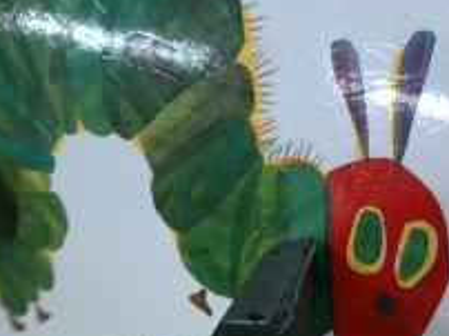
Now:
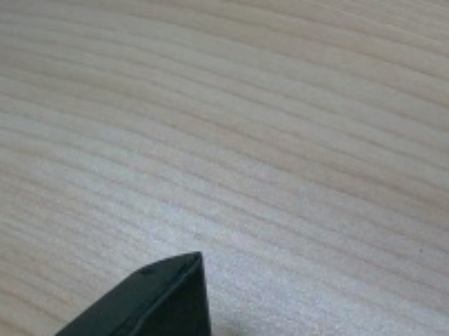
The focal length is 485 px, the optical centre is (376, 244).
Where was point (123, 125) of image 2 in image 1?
out of view
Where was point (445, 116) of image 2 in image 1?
out of view
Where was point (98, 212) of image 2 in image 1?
out of view
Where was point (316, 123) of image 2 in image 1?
out of view
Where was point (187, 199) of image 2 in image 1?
out of view
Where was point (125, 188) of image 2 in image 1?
out of view
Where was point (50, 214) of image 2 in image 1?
out of view
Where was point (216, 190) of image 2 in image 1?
out of view
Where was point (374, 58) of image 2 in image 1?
out of view
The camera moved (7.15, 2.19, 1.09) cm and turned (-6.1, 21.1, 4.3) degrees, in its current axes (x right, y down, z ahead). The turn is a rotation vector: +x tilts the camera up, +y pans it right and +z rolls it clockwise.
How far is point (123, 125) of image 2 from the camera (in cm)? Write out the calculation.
Same point in image 1: out of view, so can't triangulate
Estimated depth ≈ 12.8 cm
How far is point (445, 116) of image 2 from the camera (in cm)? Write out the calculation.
Same point in image 1: out of view, so can't triangulate
Estimated depth ≈ 12.8 cm
